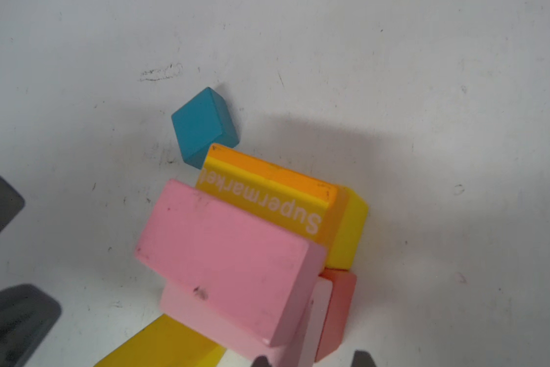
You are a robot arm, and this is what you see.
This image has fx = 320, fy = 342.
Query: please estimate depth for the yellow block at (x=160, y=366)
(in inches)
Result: 5.5 in
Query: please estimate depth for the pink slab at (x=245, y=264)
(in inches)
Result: 3.8 in
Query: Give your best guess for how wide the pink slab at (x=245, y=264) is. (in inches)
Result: 1.1 in
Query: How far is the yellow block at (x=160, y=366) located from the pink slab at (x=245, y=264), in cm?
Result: 7.9 cm
